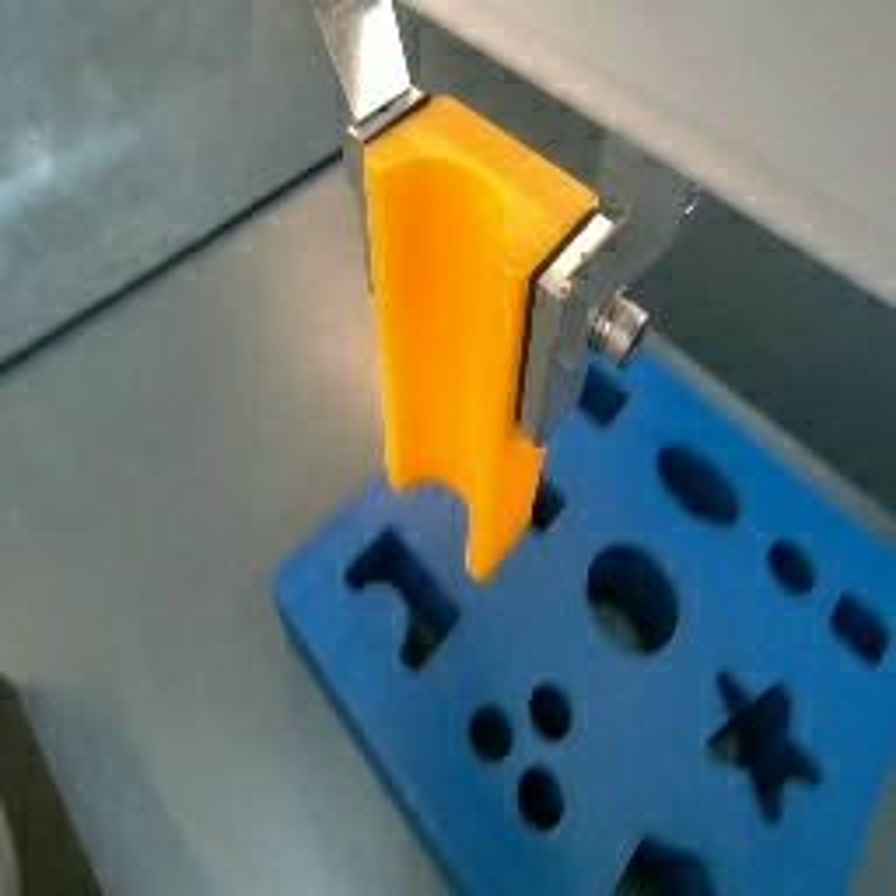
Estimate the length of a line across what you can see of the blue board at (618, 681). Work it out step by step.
Actual span ≈ 24.5 cm
Edges: (411, 816), (857, 526)
Span in pixels = √((857 - 411)² + (816 - 526)²) = 532 px
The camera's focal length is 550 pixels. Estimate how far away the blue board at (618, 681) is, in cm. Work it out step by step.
Distance = focal length · actual span / span in pixels = 550 · 24.5 / 532 = 25.3 cm
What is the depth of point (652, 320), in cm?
40.3
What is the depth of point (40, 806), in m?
0.228
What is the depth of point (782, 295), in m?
0.338
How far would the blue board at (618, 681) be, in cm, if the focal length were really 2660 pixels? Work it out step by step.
Distance = focal length · actual span / span in pixels = 2660 · 24.5 / 532 = 122.5 cm
